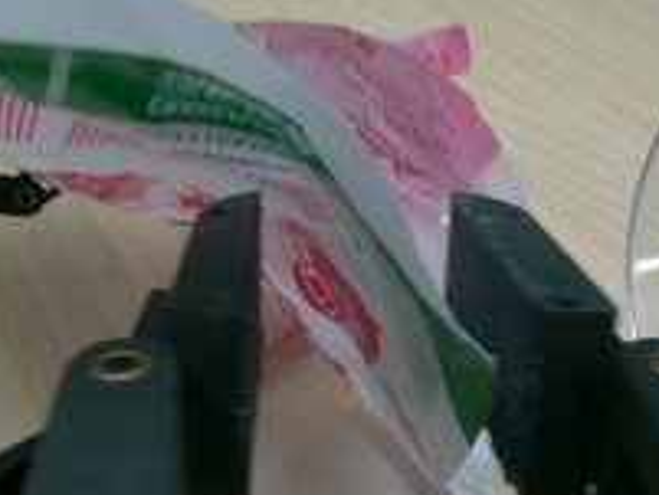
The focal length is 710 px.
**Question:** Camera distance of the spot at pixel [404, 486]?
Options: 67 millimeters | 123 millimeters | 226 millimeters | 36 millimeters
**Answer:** 226 millimeters

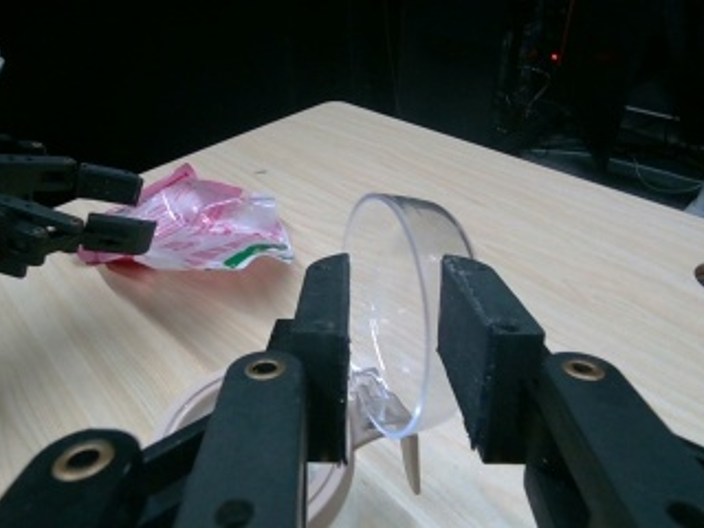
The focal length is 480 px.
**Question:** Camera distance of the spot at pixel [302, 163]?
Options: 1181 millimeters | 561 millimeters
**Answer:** 561 millimeters

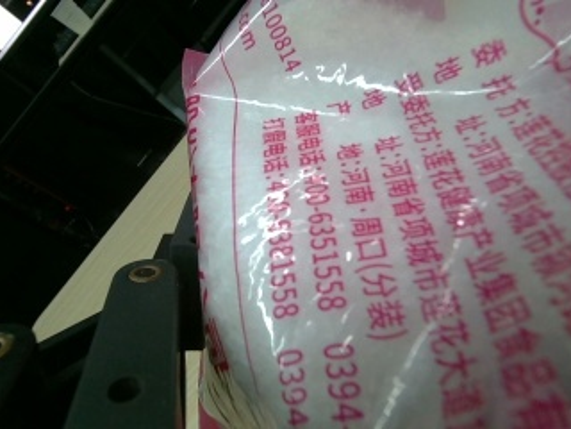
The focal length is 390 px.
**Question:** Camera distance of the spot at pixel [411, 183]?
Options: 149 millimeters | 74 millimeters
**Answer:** 74 millimeters

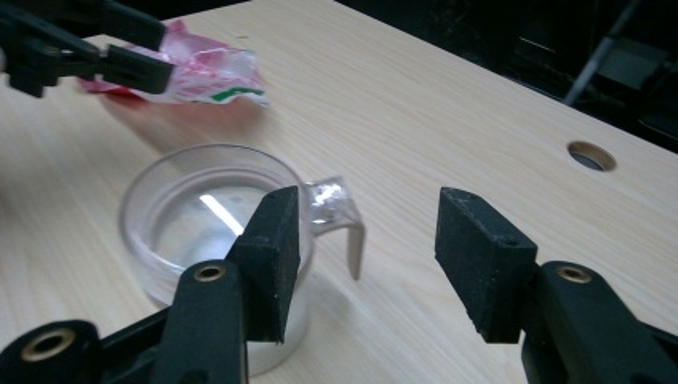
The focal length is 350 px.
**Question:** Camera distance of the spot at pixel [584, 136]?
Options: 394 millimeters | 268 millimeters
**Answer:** 394 millimeters

